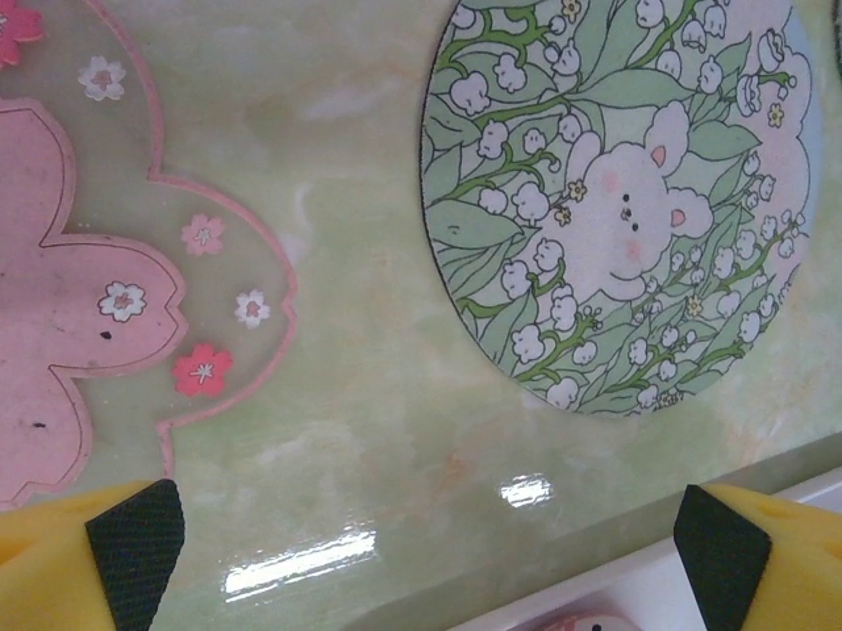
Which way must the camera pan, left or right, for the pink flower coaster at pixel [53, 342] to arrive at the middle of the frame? left
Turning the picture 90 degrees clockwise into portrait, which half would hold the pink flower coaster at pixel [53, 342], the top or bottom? top
